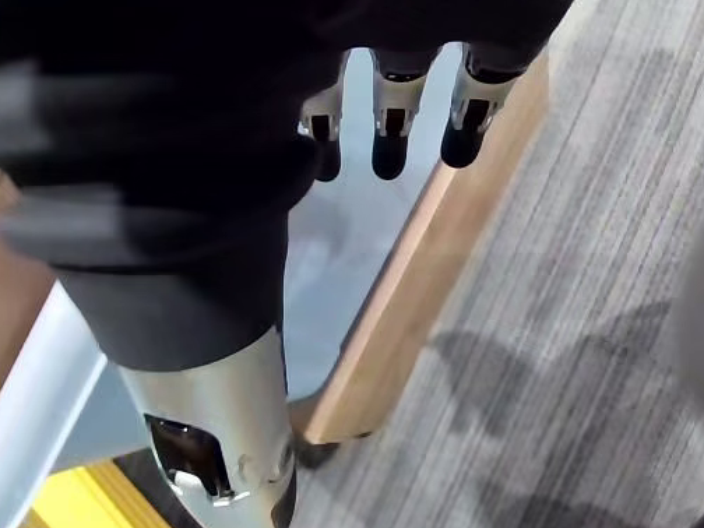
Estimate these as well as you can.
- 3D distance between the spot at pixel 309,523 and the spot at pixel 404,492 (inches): 6.2
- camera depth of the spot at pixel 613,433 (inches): 20.1
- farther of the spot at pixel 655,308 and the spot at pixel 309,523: spot at pixel 309,523
